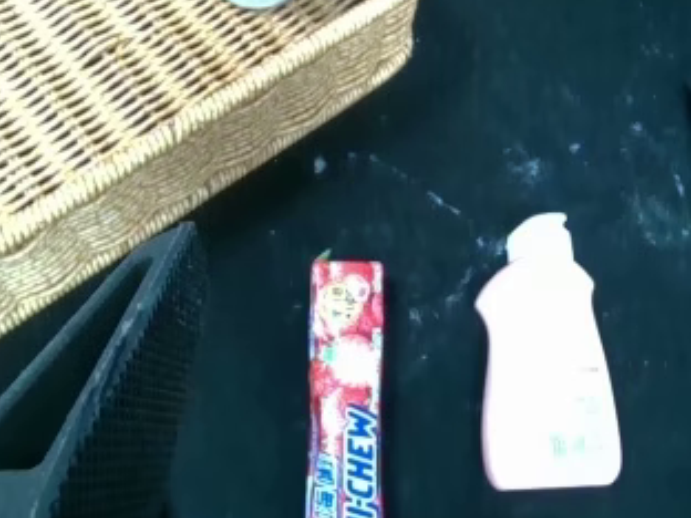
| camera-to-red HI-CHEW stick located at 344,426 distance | 11 in |
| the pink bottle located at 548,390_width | 2 in |
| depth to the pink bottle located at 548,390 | 11 in |
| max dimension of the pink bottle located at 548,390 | 5 in |
